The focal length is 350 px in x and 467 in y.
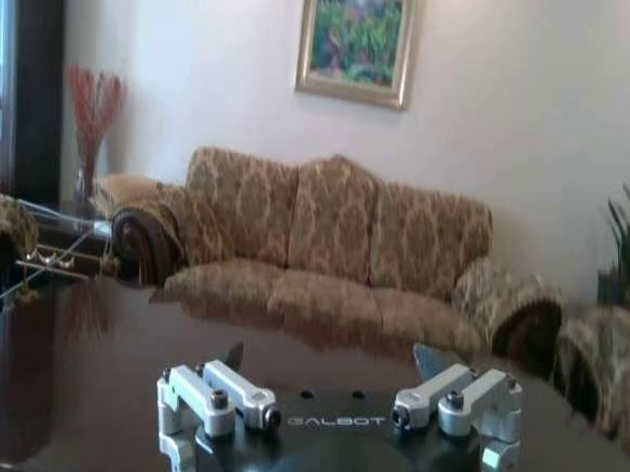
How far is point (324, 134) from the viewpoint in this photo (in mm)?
2601

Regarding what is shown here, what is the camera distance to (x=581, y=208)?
2.543 meters

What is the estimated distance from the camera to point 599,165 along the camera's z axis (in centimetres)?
251.7

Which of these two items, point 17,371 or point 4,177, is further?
point 4,177

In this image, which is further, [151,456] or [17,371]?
[17,371]

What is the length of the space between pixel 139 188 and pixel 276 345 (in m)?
1.601

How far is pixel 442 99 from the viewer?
2546 mm

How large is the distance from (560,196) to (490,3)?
1146mm

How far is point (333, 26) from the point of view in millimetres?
2519

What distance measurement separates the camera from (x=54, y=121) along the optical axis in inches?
102.56

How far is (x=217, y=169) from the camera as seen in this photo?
2345mm

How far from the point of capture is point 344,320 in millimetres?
1681

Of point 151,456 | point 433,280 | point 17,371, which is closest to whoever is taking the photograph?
point 151,456

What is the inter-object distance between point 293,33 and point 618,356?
90.42 inches

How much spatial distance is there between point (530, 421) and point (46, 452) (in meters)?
1.051

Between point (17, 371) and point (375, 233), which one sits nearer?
point (17, 371)

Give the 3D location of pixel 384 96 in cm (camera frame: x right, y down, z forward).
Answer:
(50.2, -76.0, 255.3)

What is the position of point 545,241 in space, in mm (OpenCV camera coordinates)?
(1672, 32, 2572)

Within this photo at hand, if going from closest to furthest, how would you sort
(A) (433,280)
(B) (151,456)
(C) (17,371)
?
(B) (151,456) → (C) (17,371) → (A) (433,280)

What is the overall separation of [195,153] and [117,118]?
0.829 m

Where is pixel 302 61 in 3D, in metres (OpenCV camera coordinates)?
(-0.092, -0.953, 2.553)

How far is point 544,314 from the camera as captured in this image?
167.3cm

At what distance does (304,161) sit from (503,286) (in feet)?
4.769
